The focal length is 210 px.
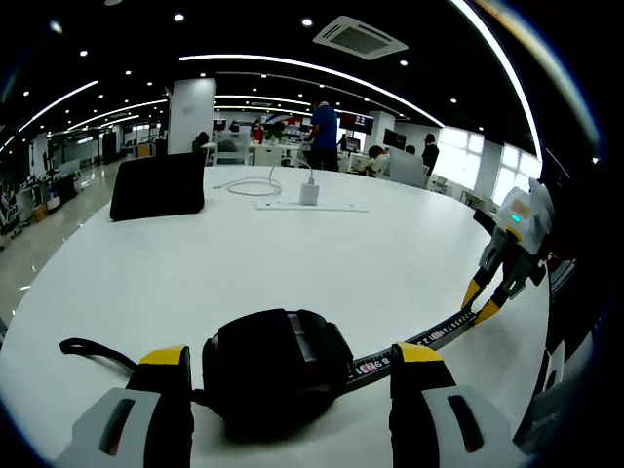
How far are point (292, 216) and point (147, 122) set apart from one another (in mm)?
6476

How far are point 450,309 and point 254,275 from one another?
0.907 ft

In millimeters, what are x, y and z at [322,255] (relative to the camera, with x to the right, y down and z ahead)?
(34, 12, 312)

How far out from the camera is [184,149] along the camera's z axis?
415.3 centimetres

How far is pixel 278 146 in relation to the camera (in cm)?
305.9

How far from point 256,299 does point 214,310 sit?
1.85 inches

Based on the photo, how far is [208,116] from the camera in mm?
4081

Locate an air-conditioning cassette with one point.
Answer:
[359,37]

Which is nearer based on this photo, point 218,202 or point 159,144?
point 218,202

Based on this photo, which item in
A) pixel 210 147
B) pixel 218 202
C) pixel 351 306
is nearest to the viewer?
pixel 351 306

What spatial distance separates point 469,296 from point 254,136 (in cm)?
400.1

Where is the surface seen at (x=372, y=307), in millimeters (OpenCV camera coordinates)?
(85, 69, 225)

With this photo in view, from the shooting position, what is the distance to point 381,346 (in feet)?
0.582

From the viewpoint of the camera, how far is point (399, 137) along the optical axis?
3.575 metres

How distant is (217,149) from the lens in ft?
8.805

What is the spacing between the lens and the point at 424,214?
0.641 meters

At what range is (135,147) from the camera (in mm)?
3911

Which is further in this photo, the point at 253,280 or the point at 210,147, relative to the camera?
the point at 210,147
